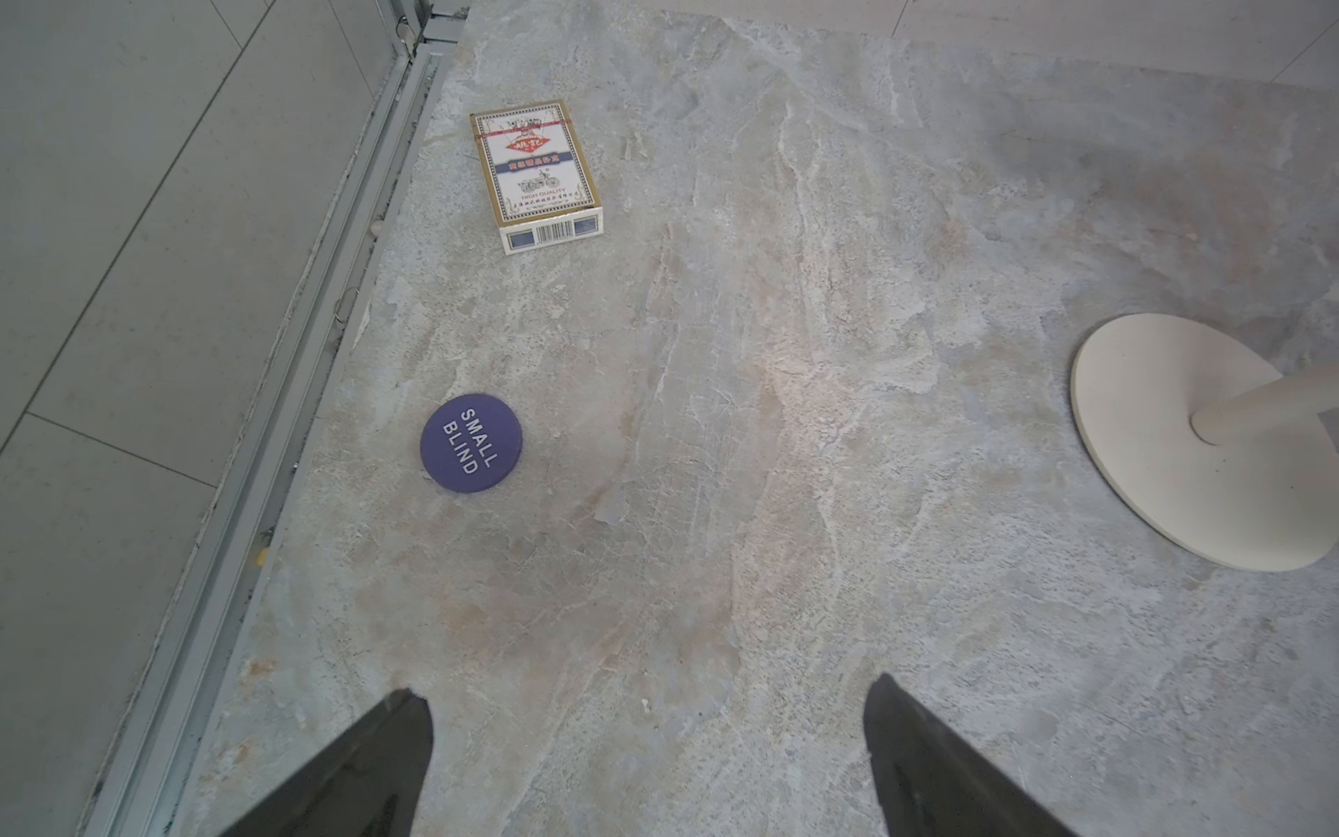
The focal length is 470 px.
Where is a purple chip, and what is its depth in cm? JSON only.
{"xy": [471, 431], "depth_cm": 22.5}
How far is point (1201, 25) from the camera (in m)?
0.373
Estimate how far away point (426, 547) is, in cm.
20.6
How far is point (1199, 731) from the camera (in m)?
0.197
